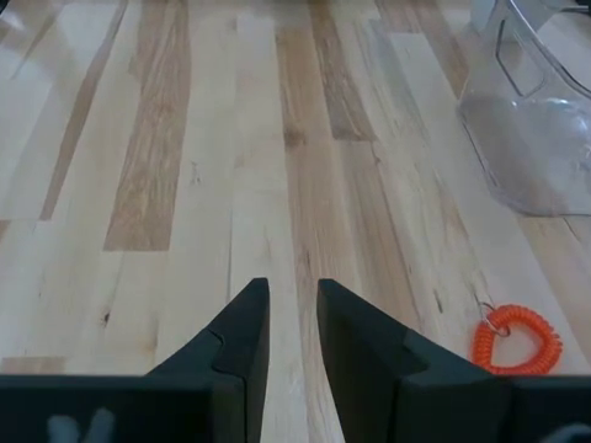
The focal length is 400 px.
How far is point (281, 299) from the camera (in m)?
0.259
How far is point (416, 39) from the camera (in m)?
0.453
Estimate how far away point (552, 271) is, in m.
0.277
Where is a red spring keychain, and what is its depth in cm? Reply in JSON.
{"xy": [509, 314], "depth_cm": 25.1}
